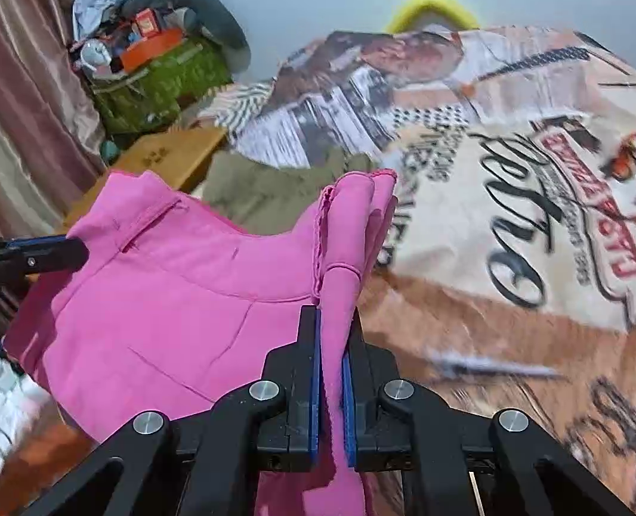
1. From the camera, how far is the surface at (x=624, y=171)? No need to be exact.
Around 12 inches.
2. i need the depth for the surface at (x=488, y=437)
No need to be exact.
The depth is 3 inches.
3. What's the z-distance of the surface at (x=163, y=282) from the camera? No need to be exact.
It's 7 inches away.
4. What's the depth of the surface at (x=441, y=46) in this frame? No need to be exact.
Approximately 23 inches.
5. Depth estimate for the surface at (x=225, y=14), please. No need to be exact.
52 inches, roughly.
